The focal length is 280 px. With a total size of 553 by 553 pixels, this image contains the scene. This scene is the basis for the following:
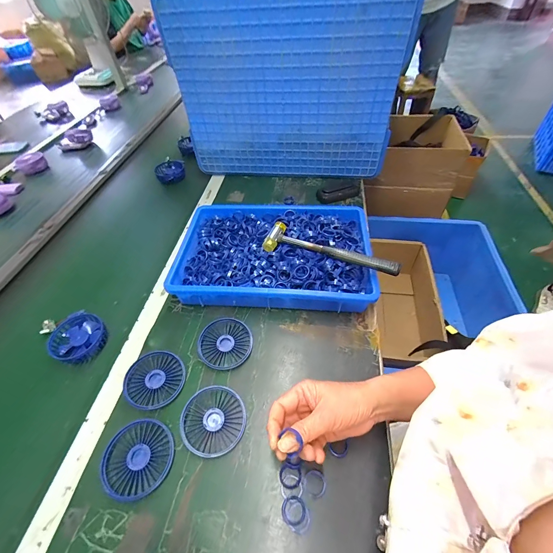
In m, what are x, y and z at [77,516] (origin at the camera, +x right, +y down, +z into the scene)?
(-0.240, 0.289, 0.339)

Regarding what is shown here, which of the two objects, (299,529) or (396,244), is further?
(396,244)

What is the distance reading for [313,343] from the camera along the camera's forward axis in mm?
475

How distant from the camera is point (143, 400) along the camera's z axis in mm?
412

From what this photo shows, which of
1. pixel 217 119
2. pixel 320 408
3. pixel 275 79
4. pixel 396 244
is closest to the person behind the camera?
pixel 320 408

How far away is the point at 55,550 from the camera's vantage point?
0.321m

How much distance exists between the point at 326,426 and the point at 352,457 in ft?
0.345

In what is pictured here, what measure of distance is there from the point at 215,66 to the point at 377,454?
0.781 m

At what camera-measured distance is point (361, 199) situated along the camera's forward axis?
72.4cm

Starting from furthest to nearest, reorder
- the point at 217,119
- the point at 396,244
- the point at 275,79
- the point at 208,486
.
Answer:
the point at 396,244
the point at 217,119
the point at 275,79
the point at 208,486

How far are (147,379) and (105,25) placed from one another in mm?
1734

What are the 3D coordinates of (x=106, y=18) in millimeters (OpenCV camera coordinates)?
(-805, -1222, 1331)

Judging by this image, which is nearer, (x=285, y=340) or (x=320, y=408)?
(x=320, y=408)

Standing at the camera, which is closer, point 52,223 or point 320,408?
point 320,408

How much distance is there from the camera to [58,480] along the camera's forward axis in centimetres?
36.7

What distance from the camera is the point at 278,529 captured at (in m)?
0.326

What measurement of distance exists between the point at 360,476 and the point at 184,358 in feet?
0.993

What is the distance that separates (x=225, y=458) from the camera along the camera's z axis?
37.0 centimetres

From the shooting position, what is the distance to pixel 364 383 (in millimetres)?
343

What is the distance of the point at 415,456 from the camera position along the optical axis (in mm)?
261

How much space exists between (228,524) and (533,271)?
174.6cm

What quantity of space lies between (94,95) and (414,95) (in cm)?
191.8

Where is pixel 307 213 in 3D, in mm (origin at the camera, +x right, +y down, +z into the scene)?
(66, -133, 591)
